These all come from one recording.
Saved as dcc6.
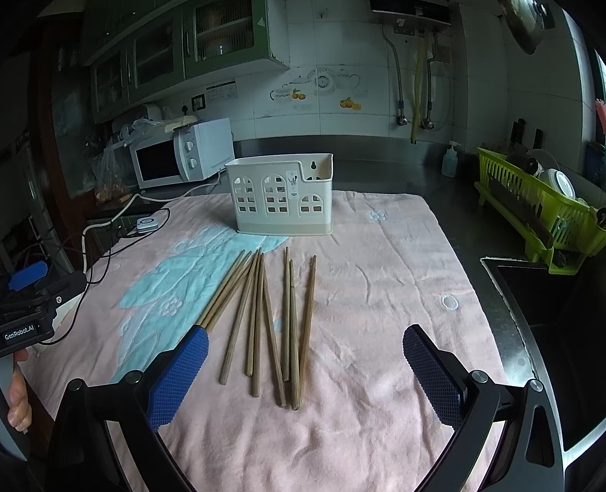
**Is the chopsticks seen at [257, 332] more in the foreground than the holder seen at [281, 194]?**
yes

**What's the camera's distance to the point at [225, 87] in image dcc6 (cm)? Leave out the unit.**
99.9

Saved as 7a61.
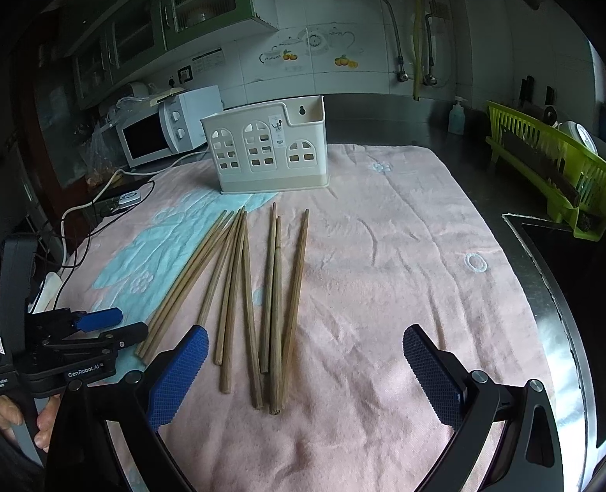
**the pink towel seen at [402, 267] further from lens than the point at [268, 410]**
yes

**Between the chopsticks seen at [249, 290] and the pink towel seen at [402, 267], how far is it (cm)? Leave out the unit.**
15.0

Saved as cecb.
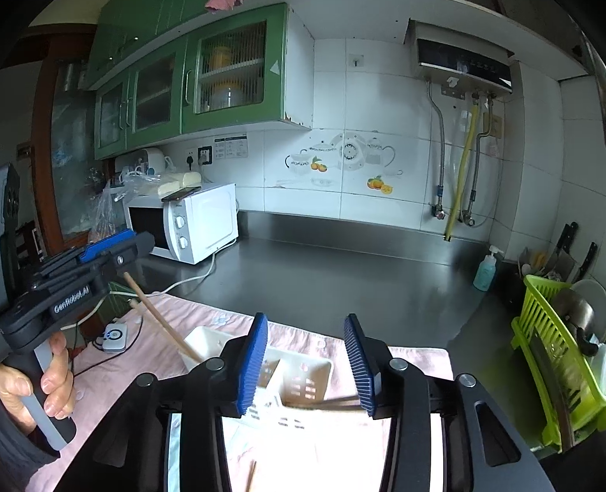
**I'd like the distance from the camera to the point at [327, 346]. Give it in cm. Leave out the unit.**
46.0

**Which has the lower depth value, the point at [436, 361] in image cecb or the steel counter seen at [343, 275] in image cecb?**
point at [436, 361] in image cecb

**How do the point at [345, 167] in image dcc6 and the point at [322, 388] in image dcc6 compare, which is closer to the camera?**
point at [322, 388] in image dcc6

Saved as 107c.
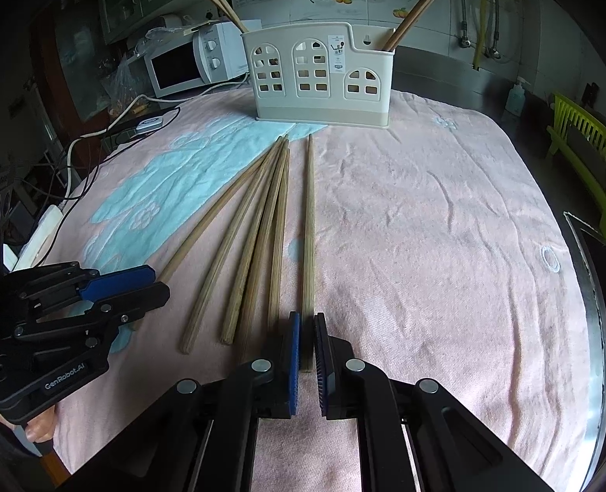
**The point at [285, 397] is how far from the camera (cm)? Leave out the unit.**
6.3

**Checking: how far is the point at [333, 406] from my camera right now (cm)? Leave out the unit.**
6.1

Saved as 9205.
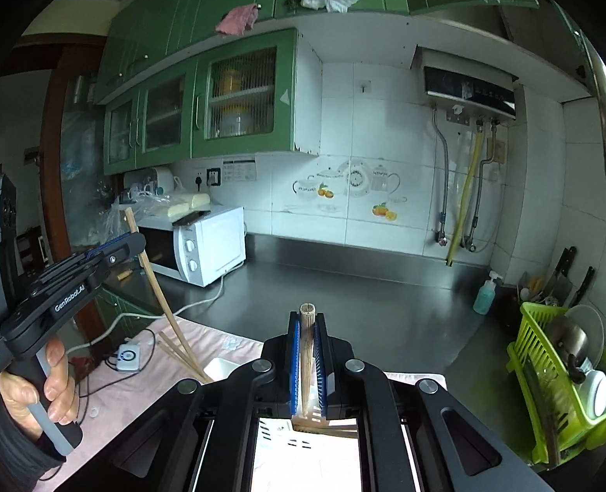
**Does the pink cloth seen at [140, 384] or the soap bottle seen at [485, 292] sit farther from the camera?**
soap bottle

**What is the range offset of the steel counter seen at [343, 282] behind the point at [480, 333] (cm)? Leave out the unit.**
33.7

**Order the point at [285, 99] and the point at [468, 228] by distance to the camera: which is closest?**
point at [285, 99]

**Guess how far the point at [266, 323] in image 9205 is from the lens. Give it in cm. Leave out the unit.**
66.2

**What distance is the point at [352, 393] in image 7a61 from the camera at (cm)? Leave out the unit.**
13.9

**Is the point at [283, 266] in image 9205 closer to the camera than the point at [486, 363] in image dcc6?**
no

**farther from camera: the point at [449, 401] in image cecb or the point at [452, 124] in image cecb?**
point at [452, 124] in image cecb

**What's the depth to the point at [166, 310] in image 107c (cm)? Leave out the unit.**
13.9

